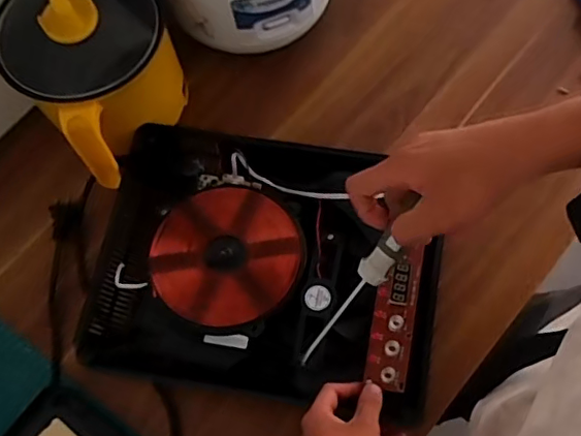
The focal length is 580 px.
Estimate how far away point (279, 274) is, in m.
0.571
